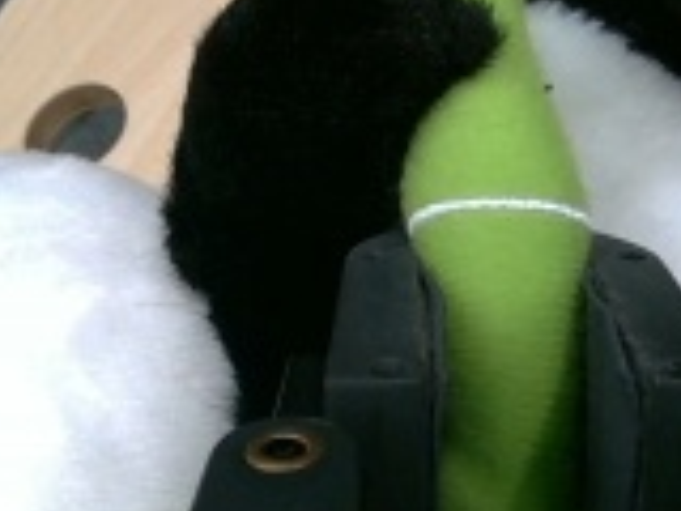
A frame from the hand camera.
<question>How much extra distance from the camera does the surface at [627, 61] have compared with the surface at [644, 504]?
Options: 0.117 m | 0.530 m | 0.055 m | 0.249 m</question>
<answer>0.055 m</answer>
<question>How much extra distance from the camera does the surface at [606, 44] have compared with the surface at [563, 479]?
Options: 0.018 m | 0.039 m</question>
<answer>0.039 m</answer>
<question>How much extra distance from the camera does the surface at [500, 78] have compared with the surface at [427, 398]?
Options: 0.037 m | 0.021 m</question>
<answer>0.037 m</answer>
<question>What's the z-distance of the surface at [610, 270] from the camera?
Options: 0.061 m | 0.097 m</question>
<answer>0.097 m</answer>
